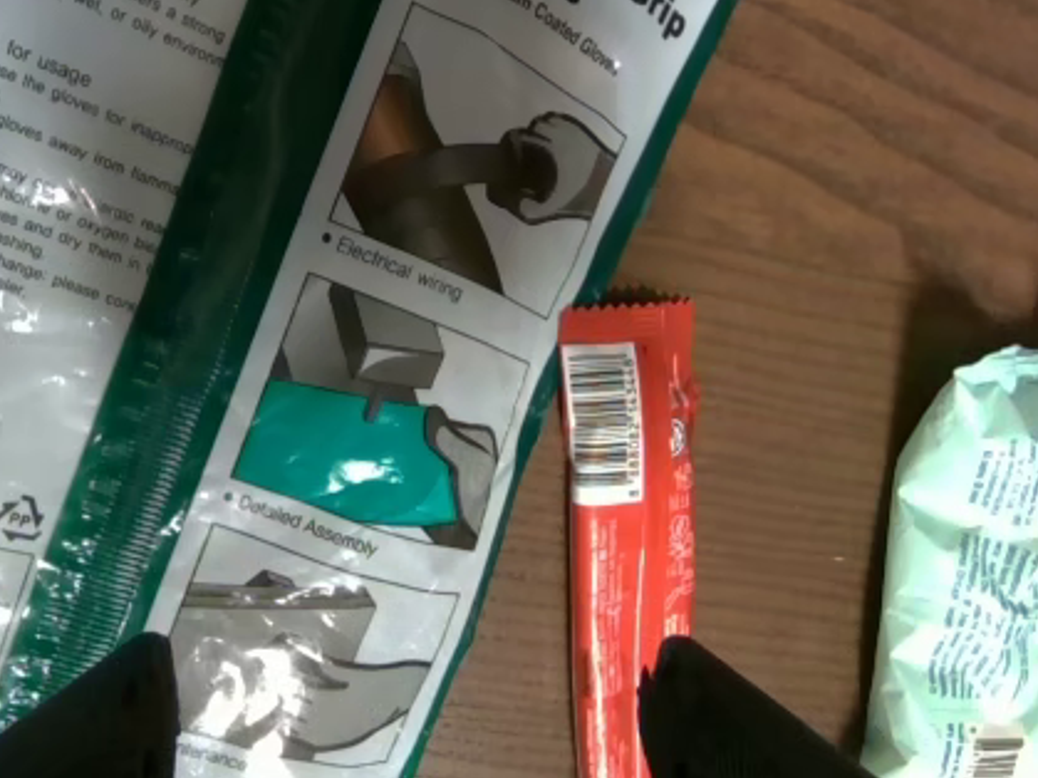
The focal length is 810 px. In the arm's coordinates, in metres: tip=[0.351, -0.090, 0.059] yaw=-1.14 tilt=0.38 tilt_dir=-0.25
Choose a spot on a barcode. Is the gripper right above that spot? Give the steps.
Barcode: pixel (997, 751)
Spot straight below the gripper: (335, 537)
Gap right in the image ≈ 0.153 m
Gap up in the image ≈ -0.062 m
Image right, in the arm's axes = (cos(yaw), sin(yaw)) = (cos(-1.14), sin(-1.14)) = (0.418, -0.909)
Image up, in the arm's axes = (-sin(yaw), cos(yaw)) = (0.909, 0.418)
Move = gap right · image right + gap up · image up = 0.153 · (0.418, -0.909) + (-0.062) · (0.909, 0.418) = (0.008, -0.165) m
New position = tip + move = (0.351, -0.090) + (0.008, -0.165) = (0.359, -0.255) m
Distance to move = √(0.008² + (-0.165)²) = 0.165 m
Lined up (within 0.02 m)? 0.165 ≥ 0.02, so no
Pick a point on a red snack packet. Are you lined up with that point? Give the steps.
Red snack packet: pixel (623, 343)
Spot straight below the gripper: (335, 537)
Gap right in the image ≈ 0.058 m
Gap up in the image ≈ 0.034 m
Image right, in the arm's axes = (cos(yaw), sin(yaw)) = (cos(-1.14), sin(-1.14)) = (0.418, -0.909)
Image up, in the arm's axes = (-sin(yaw), cos(yaw)) = (0.909, 0.418)
Move = gap right · image right + gap up · image up = 0.058 · (0.418, -0.909) + 0.034 · (0.909, 0.418) = (0.055, -0.039) m
New position = tip + move = (0.351, -0.090) + (0.055, -0.039) = (0.406, -0.129) m
Distance to move = √(0.055² + (-0.039)²) = 0.067 m
Lined up (within 0.02 m)? 0.067 ≥ 0.02, so no
